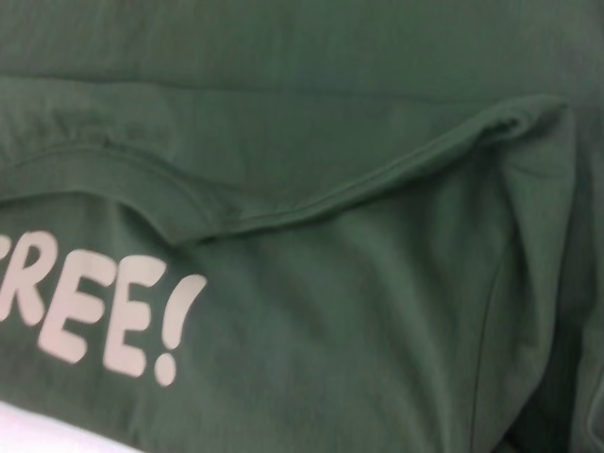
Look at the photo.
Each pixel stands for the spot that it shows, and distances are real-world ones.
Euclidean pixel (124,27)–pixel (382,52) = 163 mm
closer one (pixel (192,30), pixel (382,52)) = pixel (382,52)
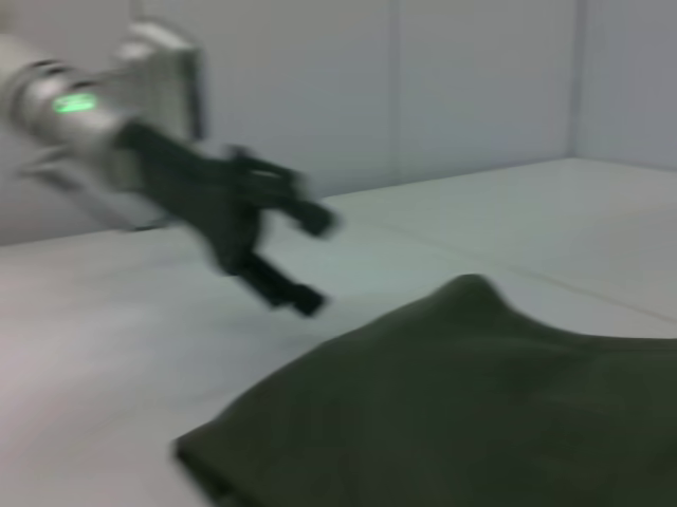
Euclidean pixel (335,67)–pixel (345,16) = 73 mm
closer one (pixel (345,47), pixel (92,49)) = pixel (92,49)
